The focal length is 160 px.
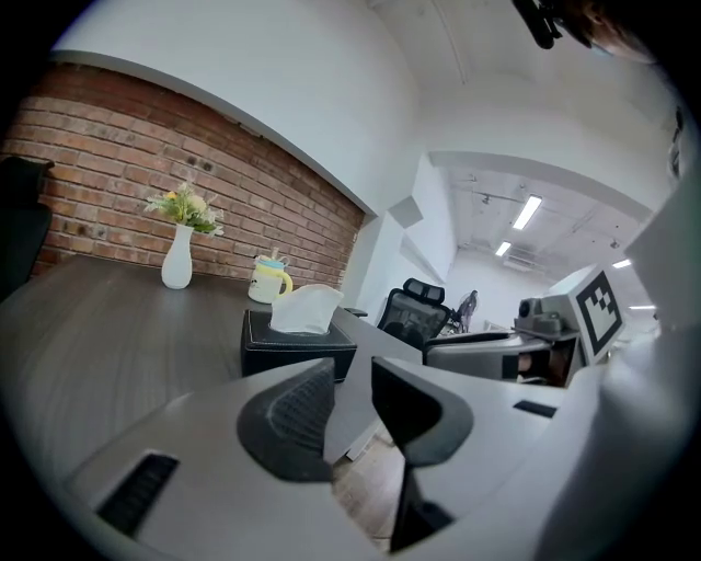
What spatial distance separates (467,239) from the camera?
5007mm

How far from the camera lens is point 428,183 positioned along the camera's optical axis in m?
1.279

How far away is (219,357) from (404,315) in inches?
49.33

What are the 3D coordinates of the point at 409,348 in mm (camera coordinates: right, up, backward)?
(236, -281, -630)

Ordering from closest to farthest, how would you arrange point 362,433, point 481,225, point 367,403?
point 362,433, point 367,403, point 481,225

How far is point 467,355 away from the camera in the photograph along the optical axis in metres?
0.106

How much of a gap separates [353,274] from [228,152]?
108.8 centimetres

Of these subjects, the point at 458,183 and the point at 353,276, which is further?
the point at 458,183

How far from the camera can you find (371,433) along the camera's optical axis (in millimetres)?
221

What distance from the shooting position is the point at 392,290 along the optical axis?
1.438m

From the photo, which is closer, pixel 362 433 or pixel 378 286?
pixel 362 433

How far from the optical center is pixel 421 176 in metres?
1.130

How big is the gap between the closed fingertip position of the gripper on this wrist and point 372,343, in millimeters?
509

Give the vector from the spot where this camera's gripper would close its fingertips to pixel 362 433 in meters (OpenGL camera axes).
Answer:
(0.009, -0.198, -0.104)

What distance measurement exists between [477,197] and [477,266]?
3.185m

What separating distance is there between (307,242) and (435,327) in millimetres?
1098

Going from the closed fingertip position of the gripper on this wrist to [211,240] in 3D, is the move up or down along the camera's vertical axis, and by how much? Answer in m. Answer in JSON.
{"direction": "up", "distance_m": 0.229}

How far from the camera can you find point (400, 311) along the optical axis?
1.323m

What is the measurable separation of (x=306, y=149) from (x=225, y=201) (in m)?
0.435

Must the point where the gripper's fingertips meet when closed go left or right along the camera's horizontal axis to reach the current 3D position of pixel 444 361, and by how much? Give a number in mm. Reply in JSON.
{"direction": "right", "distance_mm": 69}

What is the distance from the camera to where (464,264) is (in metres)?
5.309

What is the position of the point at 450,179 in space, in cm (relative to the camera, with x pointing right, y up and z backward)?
(185.4, 190.3, -253.6)

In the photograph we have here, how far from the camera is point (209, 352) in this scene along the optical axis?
25.1 centimetres

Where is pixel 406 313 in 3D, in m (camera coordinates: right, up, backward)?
(0.450, -0.272, -1.293)

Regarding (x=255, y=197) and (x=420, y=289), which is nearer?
(x=255, y=197)

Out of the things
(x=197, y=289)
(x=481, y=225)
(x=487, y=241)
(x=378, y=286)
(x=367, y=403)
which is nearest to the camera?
(x=367, y=403)

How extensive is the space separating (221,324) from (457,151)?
1.790 meters
